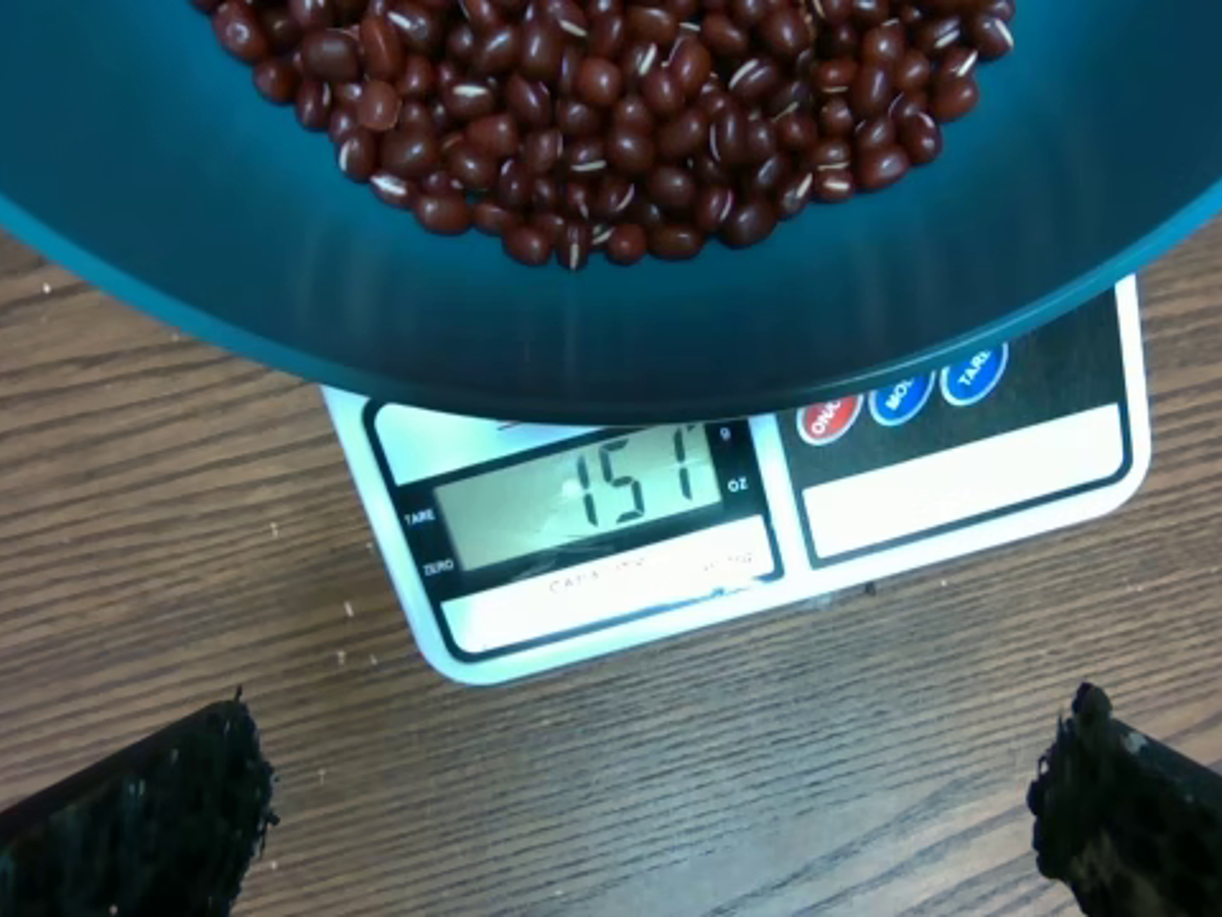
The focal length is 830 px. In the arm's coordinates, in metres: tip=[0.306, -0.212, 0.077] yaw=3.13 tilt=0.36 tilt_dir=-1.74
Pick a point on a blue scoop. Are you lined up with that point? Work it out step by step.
Blue scoop: pixel (77, 110)
Where the gripper would land: (647, 596)
Offset right in the image ≈ -0.062 m
Offset up in the image ≈ 0.070 m
Image right, in the arm's axes = (cos(yaw), sin(yaw)) = (cos(3.13), sin(3.13)) = (-1.000, 0.012)
Image up, in the arm's axes = (-sin(yaw), cos(yaw)) = (-0.012, -1.000)
Move = offset right × image right + offset up × image up = -0.062 × (-1.000, 0.012) + 0.070 × (-0.012, -1.000) = (0.061, -0.071) m
New position = tip + move = (0.306, -0.212) + (0.061, -0.071) = (0.367, -0.283) m
Distance to move = √(0.061² + (-0.071)²) = 0.094 m
Lined up (within 0.02 m)? 0.094 ≥ 0.02, so no
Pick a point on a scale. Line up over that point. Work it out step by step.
Scale: pixel (581, 538)
Where the gripper would land: (647, 596)
Offset right in the image ≈ -0.013 m
Offset up in the image ≈ 0.012 m
Image right, in the arm's axes = (cos(yaw), sin(yaw)) = (cos(3.13), sin(3.13)) = (-1.000, 0.012)
Image up, in the arm's axes = (-sin(yaw), cos(yaw)) = (-0.012, -1.000)
Move = offset right × image right + offset up × image up = -0.013 × (-1.000, 0.012) + 0.012 × (-0.012, -1.000) = (0.013, -0.012) m
New position = tip + move = (0.306, -0.212) + (0.013, -0.012) = (0.319, -0.224) m
Distance to move = √(0.013² + (-0.012)²) = 0.018 m
Lined up before moving (within 0.02 m)? 0.018 < 0.02, so yes
